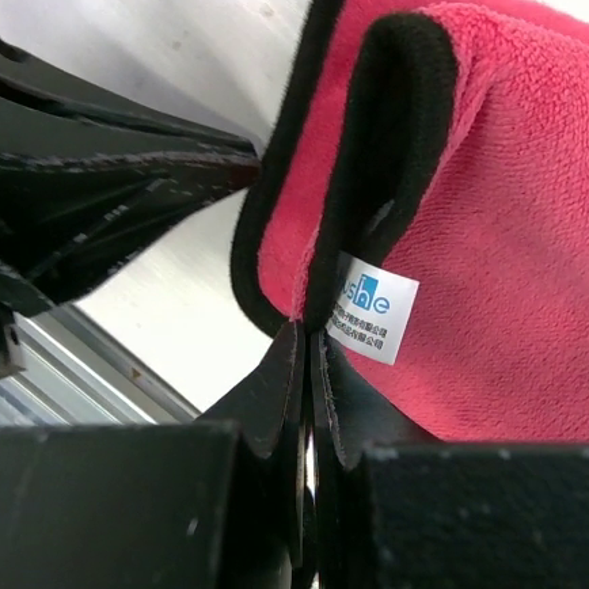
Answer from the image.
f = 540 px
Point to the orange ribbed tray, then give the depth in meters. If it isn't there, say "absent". absent
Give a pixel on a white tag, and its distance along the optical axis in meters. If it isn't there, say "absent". [373, 304], 0.121 m
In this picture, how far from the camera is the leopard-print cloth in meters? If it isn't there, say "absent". absent
